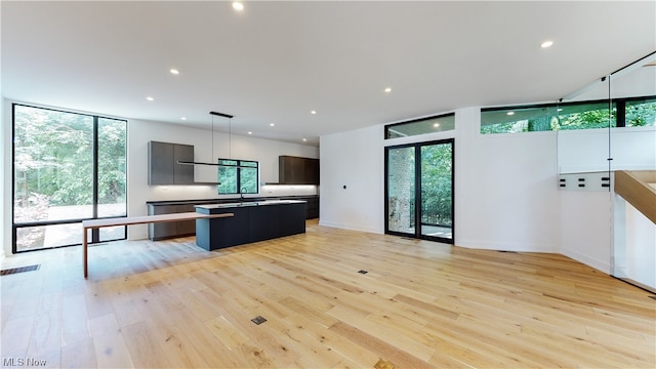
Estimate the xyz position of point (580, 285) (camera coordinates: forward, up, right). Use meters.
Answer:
(3.14, -1.30, 3.26)

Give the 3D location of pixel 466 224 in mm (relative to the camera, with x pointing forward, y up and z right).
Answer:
(5102, -850, 2915)

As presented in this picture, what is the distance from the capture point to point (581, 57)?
10.1ft

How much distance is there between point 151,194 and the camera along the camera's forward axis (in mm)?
6094

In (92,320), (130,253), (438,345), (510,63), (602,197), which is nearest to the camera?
(438,345)

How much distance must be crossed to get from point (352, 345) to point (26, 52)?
4746 mm

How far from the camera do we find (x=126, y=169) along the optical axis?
18.9ft

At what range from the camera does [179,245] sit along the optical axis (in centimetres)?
528

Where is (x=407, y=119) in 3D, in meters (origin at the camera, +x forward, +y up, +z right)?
(5.97, 1.60, 1.95)

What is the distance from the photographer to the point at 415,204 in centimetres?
584

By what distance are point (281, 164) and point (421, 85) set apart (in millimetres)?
5727

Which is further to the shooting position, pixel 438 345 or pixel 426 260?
pixel 426 260

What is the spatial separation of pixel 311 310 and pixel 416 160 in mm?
4429

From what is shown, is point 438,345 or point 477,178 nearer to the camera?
point 438,345

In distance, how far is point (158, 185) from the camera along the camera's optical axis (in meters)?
6.10

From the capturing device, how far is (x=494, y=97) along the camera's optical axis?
176 inches

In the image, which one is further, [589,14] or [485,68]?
[485,68]

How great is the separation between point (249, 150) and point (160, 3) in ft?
19.7

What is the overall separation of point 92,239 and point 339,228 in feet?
19.4

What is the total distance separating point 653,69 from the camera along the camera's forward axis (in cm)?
362

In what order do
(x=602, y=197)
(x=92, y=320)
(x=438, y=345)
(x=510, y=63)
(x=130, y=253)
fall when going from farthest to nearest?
1. (x=130, y=253)
2. (x=602, y=197)
3. (x=510, y=63)
4. (x=92, y=320)
5. (x=438, y=345)

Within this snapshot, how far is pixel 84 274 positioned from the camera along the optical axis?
11.4ft

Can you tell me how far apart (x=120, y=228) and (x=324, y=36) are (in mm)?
6294
